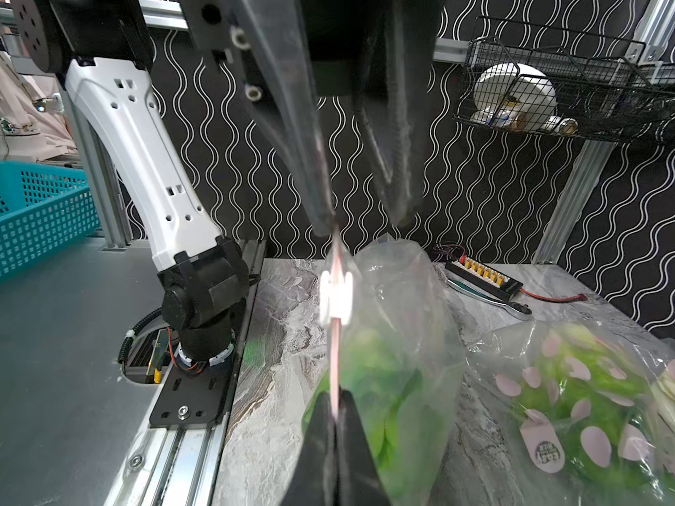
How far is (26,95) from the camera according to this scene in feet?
2.987

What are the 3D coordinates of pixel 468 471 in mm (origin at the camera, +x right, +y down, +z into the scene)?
(138, 214, 302)

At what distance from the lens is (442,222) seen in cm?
68.8

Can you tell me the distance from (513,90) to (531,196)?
35.6cm

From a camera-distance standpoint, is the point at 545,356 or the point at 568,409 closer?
the point at 568,409

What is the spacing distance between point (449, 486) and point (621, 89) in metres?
0.717

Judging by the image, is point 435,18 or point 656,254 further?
point 656,254

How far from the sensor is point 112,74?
0.266 m

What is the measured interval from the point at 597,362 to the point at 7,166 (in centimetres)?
109.5

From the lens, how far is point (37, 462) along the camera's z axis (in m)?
0.270

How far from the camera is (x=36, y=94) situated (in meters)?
0.923

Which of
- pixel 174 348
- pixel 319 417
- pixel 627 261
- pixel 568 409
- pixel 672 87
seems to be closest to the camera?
pixel 319 417

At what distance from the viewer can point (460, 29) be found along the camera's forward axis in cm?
49.8

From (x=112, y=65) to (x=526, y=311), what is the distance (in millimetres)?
665

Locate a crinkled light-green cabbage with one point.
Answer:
[382, 386]

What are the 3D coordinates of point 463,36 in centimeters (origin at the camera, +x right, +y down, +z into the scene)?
(22.8, -36.6, 50.5)

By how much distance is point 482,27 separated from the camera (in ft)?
1.644

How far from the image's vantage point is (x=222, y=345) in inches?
14.30
